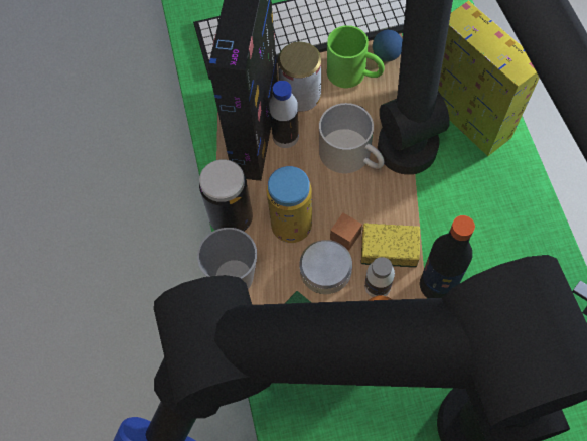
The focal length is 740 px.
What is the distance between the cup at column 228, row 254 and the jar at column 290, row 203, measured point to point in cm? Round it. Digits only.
16
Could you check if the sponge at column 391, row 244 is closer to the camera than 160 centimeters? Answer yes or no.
yes
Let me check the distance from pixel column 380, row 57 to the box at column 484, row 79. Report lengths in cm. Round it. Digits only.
25
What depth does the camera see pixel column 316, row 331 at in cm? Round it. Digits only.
67
